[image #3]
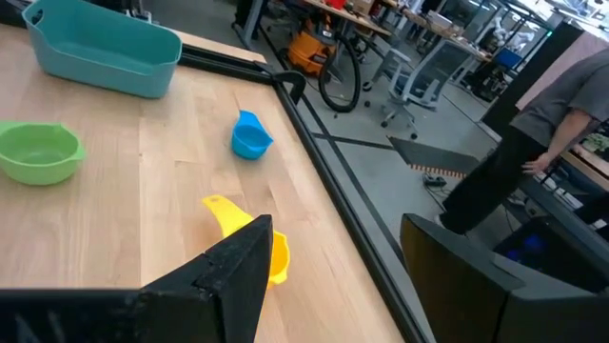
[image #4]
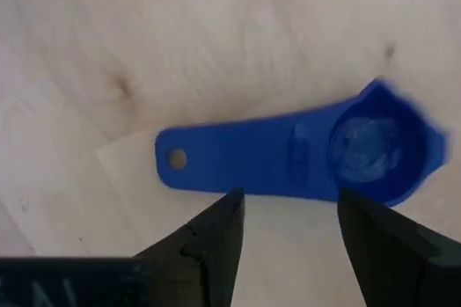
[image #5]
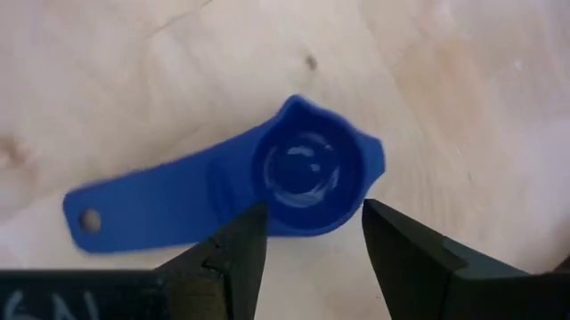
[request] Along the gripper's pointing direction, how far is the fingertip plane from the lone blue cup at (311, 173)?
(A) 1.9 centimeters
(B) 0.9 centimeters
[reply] (A)
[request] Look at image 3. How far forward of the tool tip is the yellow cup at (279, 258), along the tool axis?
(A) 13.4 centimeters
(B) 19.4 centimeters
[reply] (B)
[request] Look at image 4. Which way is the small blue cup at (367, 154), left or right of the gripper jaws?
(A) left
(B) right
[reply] (B)
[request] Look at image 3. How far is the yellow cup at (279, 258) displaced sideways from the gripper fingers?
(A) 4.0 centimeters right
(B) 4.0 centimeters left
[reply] (B)
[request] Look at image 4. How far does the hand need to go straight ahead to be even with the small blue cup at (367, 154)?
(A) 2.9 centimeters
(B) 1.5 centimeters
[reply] (A)
